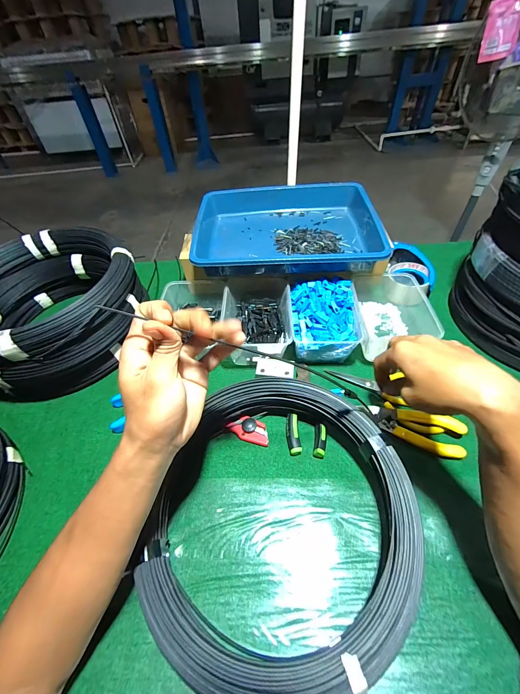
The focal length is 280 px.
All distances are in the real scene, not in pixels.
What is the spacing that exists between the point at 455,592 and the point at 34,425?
0.599m

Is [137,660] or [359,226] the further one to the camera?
[359,226]

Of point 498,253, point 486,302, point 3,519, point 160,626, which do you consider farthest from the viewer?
point 486,302

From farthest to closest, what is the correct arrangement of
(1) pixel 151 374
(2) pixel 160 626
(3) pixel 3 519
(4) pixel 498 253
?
(4) pixel 498 253 > (3) pixel 3 519 > (2) pixel 160 626 > (1) pixel 151 374

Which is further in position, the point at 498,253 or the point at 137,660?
the point at 498,253

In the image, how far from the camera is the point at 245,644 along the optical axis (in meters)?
0.278

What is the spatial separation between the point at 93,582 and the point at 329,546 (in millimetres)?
238

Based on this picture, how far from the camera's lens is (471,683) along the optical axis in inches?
9.86

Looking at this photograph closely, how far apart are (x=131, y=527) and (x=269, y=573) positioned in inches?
6.61

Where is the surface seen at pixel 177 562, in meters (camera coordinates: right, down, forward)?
(-0.094, 0.245, 0.325)

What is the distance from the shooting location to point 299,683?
24.9 cm

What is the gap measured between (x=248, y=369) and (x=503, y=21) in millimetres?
1276

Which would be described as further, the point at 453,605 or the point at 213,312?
the point at 213,312

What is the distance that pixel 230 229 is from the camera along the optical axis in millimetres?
625

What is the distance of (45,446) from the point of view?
432 mm

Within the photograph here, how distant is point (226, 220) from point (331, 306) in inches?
13.44

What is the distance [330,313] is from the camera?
1.638 feet

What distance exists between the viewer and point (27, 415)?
0.466 meters

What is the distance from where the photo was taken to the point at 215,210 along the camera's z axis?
64.4 centimetres

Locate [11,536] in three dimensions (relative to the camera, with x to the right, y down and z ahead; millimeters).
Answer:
(-308, 234, 352)

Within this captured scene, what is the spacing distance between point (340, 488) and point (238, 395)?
179 millimetres

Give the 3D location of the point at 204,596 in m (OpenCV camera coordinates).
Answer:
(-0.060, 0.268, 0.306)

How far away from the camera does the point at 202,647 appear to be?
0.876 feet
